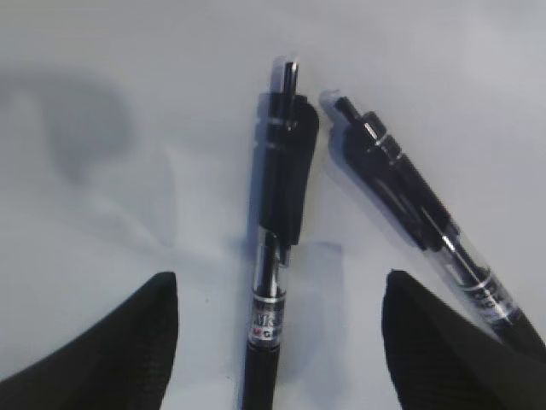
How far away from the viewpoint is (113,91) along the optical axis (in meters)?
0.130

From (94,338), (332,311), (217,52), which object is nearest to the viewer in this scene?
(94,338)

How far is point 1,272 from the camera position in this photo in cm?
14.2

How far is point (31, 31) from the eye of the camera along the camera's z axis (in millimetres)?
126

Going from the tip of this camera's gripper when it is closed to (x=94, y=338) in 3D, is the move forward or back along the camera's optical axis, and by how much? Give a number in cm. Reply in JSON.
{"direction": "back", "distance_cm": 3.7}

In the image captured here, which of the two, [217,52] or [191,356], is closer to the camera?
[217,52]

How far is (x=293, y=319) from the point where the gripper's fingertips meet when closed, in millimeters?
31

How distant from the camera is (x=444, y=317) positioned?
91mm

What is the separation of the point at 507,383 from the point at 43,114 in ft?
0.450

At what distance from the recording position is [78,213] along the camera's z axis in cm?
13.8

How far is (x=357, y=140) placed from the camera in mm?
129

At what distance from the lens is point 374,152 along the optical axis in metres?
0.128

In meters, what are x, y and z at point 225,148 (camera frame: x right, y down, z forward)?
(-0.015, -0.014, 0.134)

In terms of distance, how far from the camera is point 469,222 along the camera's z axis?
5.55 inches

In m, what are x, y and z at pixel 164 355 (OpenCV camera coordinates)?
(-0.027, 0.041, 0.105)

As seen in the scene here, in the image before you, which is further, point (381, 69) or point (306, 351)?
point (306, 351)

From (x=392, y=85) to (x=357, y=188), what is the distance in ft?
0.111

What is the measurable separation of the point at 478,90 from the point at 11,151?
0.483 ft

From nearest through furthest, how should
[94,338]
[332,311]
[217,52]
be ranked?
[94,338] → [217,52] → [332,311]

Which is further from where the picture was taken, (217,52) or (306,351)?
(306,351)

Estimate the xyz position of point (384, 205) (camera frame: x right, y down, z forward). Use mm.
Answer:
(37, 5, 139)

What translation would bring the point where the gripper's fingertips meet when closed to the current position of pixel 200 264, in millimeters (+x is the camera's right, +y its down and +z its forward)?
(-27, -7, 23)

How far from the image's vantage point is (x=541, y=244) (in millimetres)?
143

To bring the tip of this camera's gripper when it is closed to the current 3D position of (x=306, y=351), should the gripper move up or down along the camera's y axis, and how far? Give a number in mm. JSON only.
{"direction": "down", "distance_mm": 26}

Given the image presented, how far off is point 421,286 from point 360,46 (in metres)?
0.072

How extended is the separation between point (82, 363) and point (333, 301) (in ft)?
0.298

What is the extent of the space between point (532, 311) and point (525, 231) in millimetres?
30
